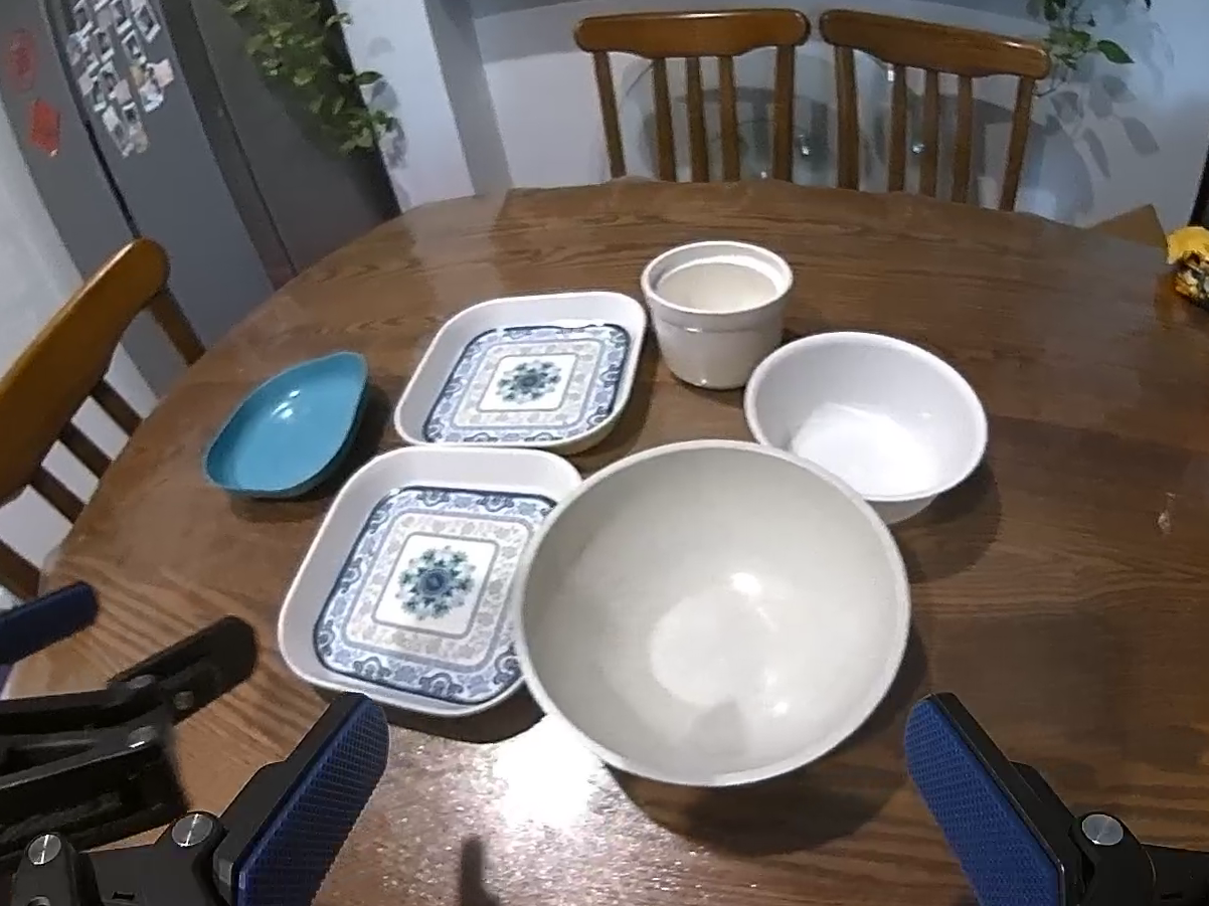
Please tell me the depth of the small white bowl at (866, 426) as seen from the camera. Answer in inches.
about 12.4 inches
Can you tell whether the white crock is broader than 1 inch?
yes
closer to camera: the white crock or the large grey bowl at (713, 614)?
the large grey bowl
